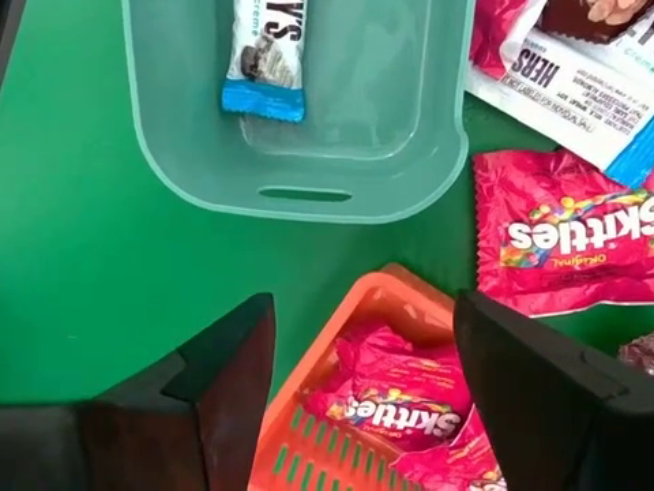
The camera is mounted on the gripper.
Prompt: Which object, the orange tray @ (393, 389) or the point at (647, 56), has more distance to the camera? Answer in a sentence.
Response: The orange tray @ (393, 389) is more distant.

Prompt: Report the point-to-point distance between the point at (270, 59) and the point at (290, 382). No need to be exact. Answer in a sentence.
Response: That's roughly 5 inches.

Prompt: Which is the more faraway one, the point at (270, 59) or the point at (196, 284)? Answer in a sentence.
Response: The point at (196, 284) is further.

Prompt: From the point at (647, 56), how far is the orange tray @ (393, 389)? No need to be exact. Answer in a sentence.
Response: They're about 6 inches apart.

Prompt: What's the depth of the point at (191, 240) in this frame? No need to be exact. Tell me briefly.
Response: Somewhere near 8 inches.

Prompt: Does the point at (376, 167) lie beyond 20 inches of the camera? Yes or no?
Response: No.

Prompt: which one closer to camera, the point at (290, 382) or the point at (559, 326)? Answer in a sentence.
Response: It's the point at (290, 382).

